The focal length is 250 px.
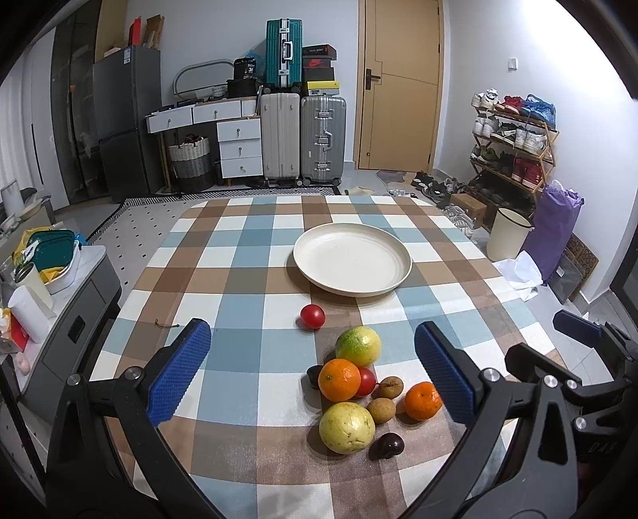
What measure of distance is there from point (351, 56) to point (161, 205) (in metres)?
2.143

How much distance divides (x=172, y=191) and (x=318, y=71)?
62.85 inches

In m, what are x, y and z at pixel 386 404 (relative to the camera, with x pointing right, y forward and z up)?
(0.070, 0.192, -0.147)

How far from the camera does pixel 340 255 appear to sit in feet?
1.412

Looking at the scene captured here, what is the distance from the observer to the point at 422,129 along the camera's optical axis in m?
2.198

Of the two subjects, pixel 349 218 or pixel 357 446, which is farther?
pixel 349 218

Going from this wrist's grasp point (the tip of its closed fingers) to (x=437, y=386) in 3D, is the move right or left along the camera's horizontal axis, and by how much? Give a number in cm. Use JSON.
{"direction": "right", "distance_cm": 5.2}

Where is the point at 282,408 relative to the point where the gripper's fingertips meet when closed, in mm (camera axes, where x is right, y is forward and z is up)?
(-31, 82, -127)

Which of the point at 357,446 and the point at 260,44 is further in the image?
the point at 260,44

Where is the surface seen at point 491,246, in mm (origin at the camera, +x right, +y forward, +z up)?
(1050, 1162, 19)

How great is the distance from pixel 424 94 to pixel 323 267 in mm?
2533

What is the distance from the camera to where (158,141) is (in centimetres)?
170.1

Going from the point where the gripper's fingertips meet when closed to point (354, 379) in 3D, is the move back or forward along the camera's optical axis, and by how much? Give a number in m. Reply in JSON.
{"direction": "forward", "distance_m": 0.067}

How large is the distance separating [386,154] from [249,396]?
2.561 meters

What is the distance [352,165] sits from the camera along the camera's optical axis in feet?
7.852

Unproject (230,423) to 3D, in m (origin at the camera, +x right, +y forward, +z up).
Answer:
(-0.082, 0.191, -0.174)

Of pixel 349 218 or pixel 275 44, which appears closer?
pixel 349 218

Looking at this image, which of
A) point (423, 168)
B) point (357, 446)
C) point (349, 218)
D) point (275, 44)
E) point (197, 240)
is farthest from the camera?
point (423, 168)

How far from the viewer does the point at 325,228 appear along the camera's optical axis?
1.540 ft

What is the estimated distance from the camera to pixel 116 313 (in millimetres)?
618

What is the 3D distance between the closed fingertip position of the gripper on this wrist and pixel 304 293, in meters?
0.228

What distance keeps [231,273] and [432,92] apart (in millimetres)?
2683

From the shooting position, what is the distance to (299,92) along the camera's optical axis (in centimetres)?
161.1

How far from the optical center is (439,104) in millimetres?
2017

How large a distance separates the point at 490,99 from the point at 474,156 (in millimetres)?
478

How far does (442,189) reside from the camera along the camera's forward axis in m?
1.782

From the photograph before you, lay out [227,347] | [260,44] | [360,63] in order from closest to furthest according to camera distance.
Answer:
1. [227,347]
2. [260,44]
3. [360,63]
